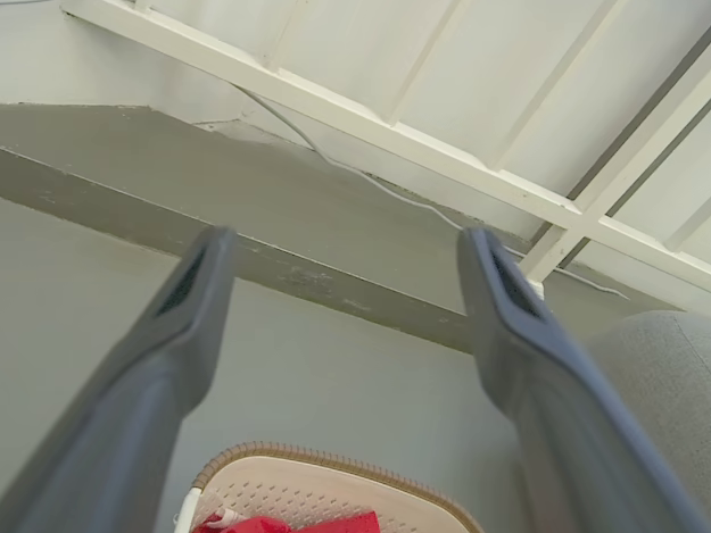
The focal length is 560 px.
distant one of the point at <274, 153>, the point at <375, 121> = the point at <274, 153>
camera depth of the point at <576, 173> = 112 cm
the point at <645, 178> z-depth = 114 cm
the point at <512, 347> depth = 8 cm
